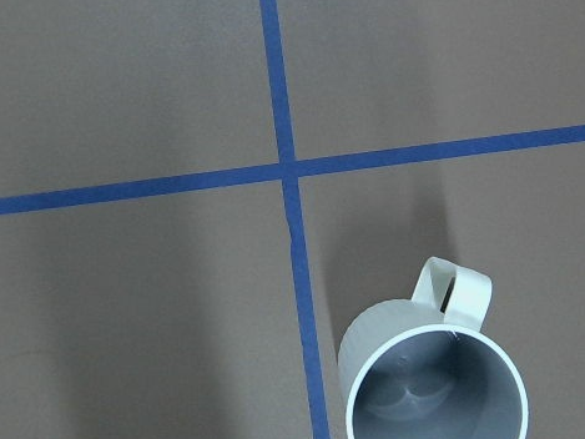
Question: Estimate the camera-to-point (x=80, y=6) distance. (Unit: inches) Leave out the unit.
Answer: 13.7

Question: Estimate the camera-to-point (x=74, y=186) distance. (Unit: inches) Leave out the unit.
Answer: 13.8

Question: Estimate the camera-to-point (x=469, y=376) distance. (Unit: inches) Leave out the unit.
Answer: 12.6

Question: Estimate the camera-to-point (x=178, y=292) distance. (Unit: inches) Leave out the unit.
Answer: 13.9

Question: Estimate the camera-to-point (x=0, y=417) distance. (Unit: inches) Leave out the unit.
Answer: 14.0

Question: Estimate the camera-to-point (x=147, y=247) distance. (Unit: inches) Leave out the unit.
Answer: 13.9

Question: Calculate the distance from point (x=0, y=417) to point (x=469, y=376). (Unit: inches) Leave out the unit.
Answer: 11.0

